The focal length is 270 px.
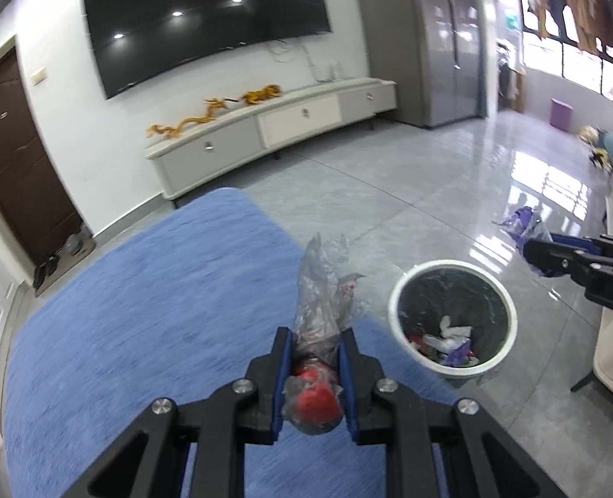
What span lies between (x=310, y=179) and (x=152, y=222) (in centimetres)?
99.3

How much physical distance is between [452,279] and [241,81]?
5.504 feet

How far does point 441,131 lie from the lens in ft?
5.781

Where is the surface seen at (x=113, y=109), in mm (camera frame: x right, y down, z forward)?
(-1127, -833, 1110)

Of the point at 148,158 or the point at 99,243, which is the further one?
the point at 99,243

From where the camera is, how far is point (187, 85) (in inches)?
51.18

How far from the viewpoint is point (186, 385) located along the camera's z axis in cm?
18.7

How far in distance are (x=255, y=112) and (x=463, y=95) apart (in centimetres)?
179.5

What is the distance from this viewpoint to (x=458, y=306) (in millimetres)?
511

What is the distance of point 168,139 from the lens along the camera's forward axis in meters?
1.305

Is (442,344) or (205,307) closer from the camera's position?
(205,307)

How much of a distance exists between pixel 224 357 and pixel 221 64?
1.750 metres

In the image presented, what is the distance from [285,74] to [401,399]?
6.539ft

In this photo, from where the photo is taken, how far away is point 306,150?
1739 millimetres

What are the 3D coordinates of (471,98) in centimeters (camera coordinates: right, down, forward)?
(150.9, -143.3, 185.2)

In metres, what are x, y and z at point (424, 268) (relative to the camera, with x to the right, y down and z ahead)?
(0.231, 0.035, 0.491)

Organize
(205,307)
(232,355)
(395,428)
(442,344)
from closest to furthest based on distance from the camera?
(395,428), (232,355), (205,307), (442,344)

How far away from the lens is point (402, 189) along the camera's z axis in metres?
1.196

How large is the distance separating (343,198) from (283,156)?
0.726m

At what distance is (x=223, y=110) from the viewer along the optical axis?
4.692 ft

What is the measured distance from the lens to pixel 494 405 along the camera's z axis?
0.448 metres

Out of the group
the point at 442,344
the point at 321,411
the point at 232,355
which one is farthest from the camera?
the point at 442,344
